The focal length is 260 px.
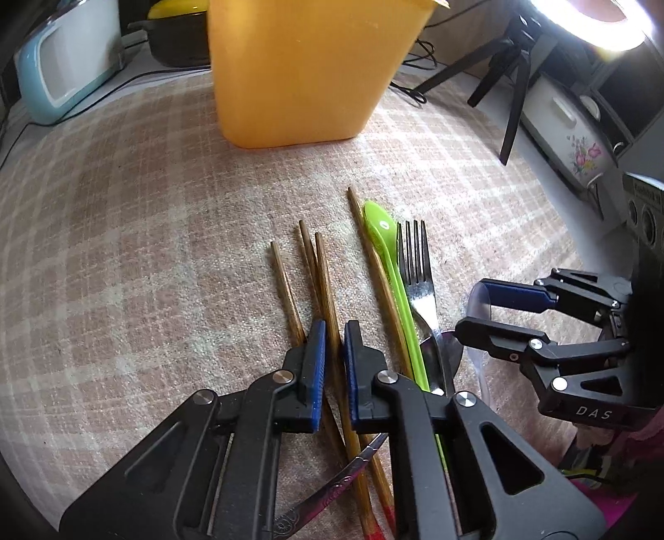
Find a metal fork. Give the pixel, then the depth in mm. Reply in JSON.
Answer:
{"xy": [417, 266], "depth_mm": 155}

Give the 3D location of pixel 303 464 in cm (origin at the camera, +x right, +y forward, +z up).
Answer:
(-1.5, 9.8, -10.0)

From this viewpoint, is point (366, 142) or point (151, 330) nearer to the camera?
point (151, 330)

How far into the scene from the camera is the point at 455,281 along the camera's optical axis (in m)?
0.16

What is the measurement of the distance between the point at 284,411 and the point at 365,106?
0.18 m

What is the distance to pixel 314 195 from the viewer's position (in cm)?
15.9

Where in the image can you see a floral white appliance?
[569,133]

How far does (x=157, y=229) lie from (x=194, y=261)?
0.111ft

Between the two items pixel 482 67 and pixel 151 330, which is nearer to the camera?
pixel 151 330

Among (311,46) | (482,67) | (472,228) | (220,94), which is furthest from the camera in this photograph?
(482,67)

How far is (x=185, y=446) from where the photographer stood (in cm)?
4.3

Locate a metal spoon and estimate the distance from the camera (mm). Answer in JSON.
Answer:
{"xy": [452, 348], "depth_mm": 141}

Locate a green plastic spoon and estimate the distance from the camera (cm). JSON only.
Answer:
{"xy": [383, 245], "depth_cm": 14.8}

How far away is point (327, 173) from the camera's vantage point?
16.9 centimetres

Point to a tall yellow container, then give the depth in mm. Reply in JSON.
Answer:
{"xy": [307, 70], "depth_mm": 111}

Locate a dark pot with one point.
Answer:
(179, 37)

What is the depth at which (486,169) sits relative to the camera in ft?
0.78

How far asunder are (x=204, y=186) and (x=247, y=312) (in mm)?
85

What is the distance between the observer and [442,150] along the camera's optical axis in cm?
22.2

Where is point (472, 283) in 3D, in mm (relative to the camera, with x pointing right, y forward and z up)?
(100, 165, -15)

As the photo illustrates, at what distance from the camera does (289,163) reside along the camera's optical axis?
0.16 metres

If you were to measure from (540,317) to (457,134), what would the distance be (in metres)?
0.22

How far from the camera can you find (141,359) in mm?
96
